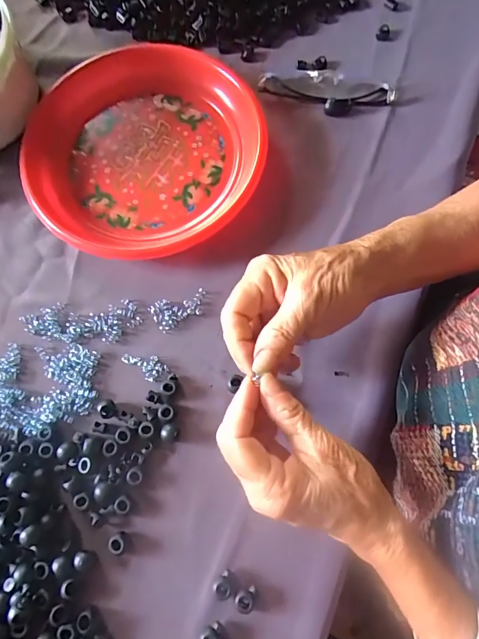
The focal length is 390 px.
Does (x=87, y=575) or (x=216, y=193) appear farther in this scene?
(x=216, y=193)

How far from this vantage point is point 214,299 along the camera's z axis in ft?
1.15

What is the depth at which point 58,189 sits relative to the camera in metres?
0.38

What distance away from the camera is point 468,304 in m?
0.26

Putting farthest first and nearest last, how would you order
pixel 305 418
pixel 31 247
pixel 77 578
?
pixel 31 247, pixel 77 578, pixel 305 418

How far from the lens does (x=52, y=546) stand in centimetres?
28.9

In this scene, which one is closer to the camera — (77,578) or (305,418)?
(305,418)

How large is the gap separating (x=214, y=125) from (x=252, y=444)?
1.028 ft

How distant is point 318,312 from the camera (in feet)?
0.81

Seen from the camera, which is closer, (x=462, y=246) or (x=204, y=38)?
(x=462, y=246)

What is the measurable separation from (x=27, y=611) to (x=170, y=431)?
151 mm

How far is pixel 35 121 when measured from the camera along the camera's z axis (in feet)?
1.31

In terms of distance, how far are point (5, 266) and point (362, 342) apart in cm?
33.1

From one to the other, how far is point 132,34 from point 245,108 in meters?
0.17

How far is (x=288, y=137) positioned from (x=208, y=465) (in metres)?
0.32

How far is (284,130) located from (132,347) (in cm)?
25.9

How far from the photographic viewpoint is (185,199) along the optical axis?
1.216 ft

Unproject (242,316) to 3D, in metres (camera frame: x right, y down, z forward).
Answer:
(0.002, -0.002, 0.257)

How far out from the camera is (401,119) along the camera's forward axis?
0.40 m

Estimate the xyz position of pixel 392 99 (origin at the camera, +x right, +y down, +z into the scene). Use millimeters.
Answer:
(158, -226, 399)

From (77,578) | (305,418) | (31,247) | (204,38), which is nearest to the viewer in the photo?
(305,418)

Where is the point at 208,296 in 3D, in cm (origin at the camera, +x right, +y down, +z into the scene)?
(-2.8, -2.1, 35.0)

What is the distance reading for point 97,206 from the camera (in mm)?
372
